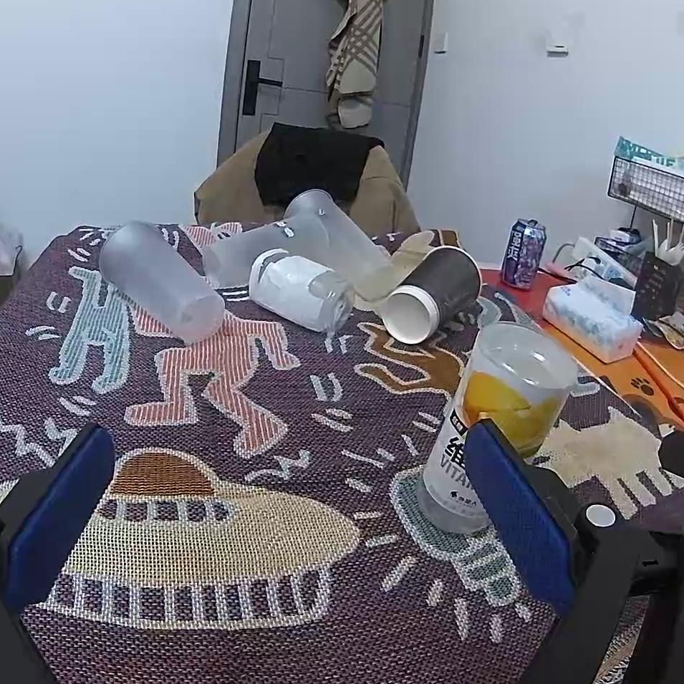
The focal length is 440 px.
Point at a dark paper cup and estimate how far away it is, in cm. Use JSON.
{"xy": [444, 284], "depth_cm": 47.8}
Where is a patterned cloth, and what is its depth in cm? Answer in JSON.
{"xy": [257, 575], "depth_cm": 21.6}
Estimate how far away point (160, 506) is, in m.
0.251
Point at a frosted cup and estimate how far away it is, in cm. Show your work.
Pixel: (142, 265)
Edges: (139, 306), (186, 262)
Apparent span = sqrt((186 - 139)**2 + (306 - 262)**2) = 64 px
True span ~ 6.8 cm
Depth = focal length * true span / apparent span = 440 * 6.8 / 64 = 46.8 cm
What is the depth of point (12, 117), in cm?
149.8
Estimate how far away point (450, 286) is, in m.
0.483
